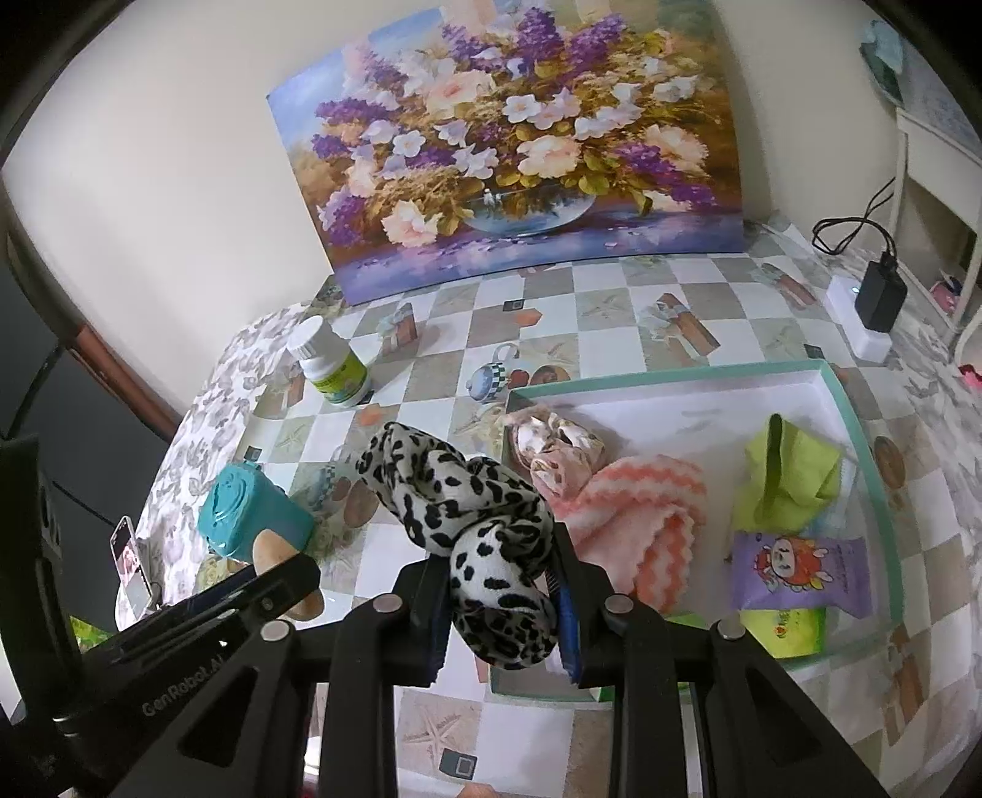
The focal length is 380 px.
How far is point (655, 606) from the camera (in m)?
0.192
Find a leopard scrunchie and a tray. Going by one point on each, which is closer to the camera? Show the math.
Leopard scrunchie: at (467, 510), depth: about 9.5 cm
Tray: at (728, 417), depth: about 26.6 cm
Compare the depths: 9.5 < 26.6
Answer: leopard scrunchie
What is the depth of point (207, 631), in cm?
7.3
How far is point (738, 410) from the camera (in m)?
0.267
